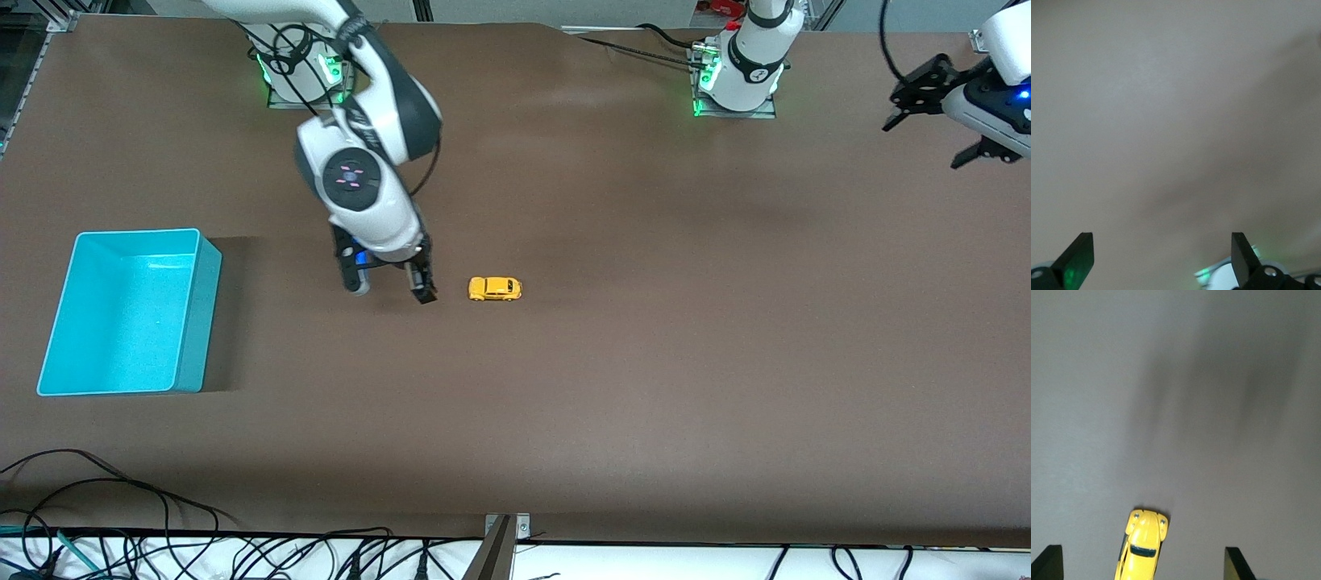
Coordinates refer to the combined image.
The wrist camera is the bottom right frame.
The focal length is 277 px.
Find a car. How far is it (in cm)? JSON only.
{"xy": [1141, 551], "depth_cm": 31.1}
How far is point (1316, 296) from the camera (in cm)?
29.8
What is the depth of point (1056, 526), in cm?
32.9
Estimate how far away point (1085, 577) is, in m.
0.343
